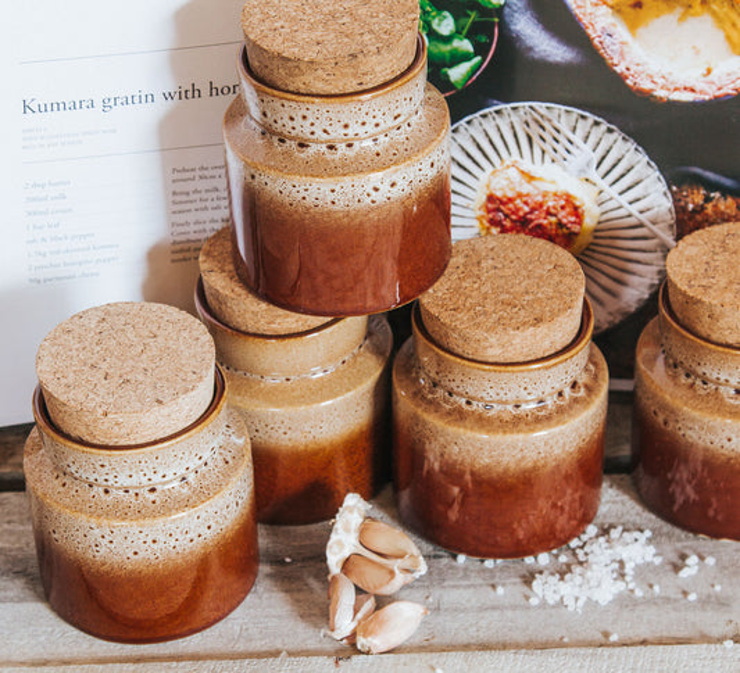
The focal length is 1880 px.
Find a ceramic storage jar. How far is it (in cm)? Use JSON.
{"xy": [138, 475], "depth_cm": 68.0}
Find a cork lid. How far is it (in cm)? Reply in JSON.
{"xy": [127, 372], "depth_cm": 68.2}
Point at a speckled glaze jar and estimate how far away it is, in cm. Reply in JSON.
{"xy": [499, 426], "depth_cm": 71.3}
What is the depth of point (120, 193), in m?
0.759
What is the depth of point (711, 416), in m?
0.722
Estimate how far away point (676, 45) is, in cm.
73.5
